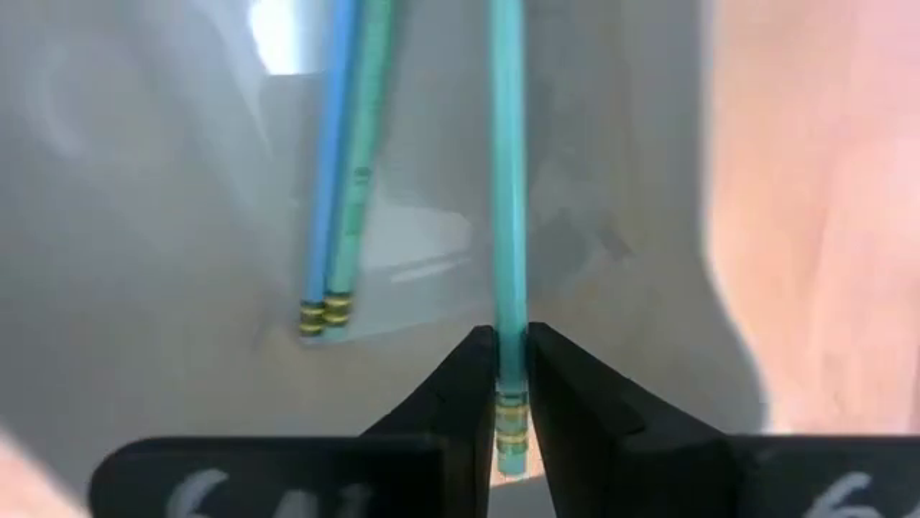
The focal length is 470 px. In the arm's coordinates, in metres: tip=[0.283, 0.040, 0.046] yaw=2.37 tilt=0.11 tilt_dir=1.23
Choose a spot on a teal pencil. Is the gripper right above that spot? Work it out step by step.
Teal pencil: pixel (368, 92)
Going straight down, the gripper lands at: (488, 251)
Offset right in the image ≈ -0.036 m
Offset up in the image ≈ 0.051 m
Image right, in the arm's axes = (cos(yaw), sin(yaw)) = (cos(2.37), sin(2.37)) = (-0.717, 0.697)
Image up, in the arm's axes = (-sin(yaw), cos(yaw)) = (-0.697, -0.717)
Move = offset right × image right + offset up × image up = -0.036 × (-0.717, 0.697) + 0.051 × (-0.697, -0.717) = (-0.010, -0.062) m
Goal = tip + move = (0.283, 0.040) + (-0.010, -0.062) = (0.273, -0.022) m
Distance to move = √((-0.010)² + (-0.062)²) = 0.063 m
Lined up (within 0.02 m)? 0.063 ≥ 0.02, so no
